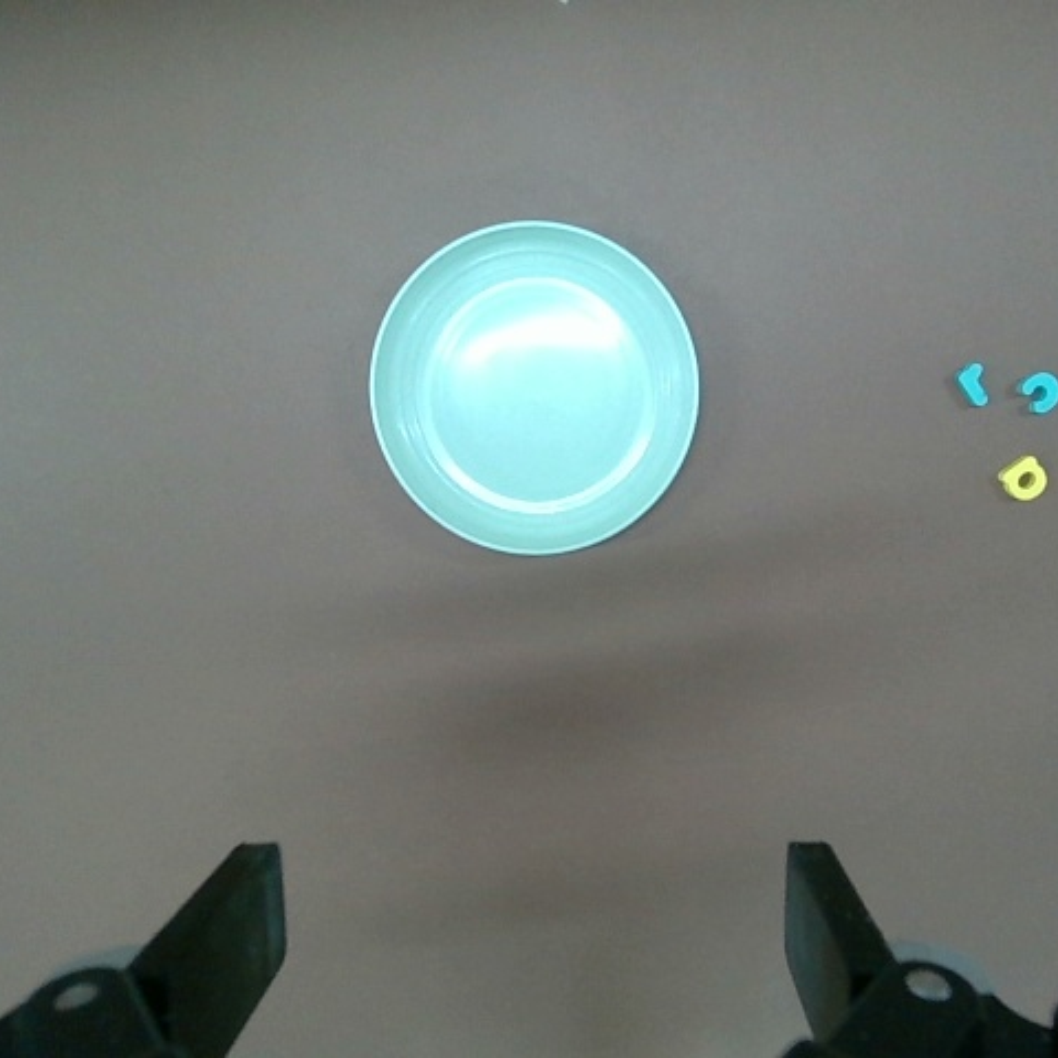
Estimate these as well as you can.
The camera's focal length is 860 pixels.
the green plate span across: 19.6 cm.
